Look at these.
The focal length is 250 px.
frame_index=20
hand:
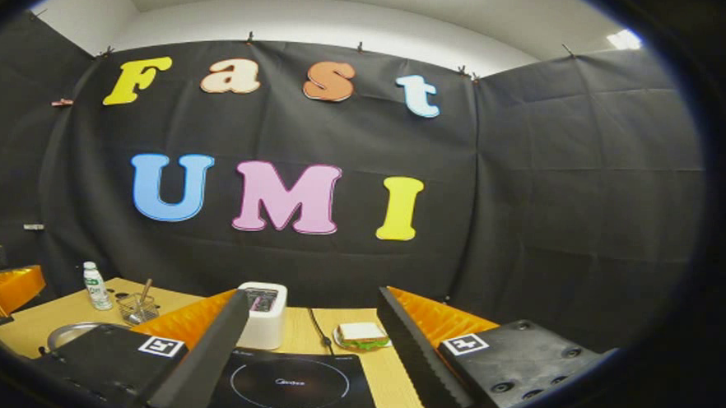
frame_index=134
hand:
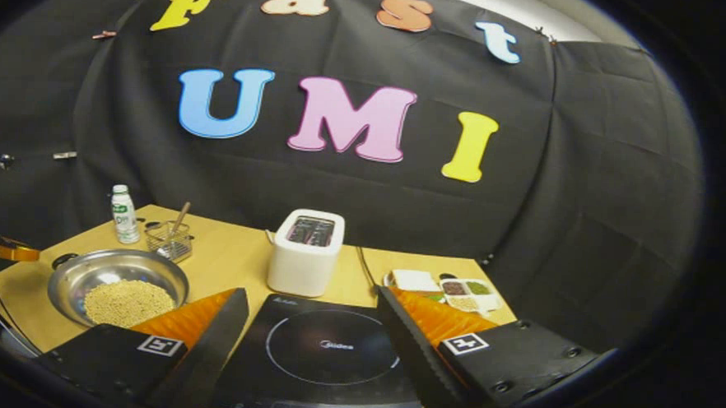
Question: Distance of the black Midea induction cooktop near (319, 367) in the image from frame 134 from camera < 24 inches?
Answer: yes

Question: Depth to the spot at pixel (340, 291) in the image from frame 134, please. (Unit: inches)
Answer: 21 inches

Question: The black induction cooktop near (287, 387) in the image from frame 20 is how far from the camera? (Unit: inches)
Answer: 13 inches

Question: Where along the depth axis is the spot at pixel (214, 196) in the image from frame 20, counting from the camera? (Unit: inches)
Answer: 29 inches

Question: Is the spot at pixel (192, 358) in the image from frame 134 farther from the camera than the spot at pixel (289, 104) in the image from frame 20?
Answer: no

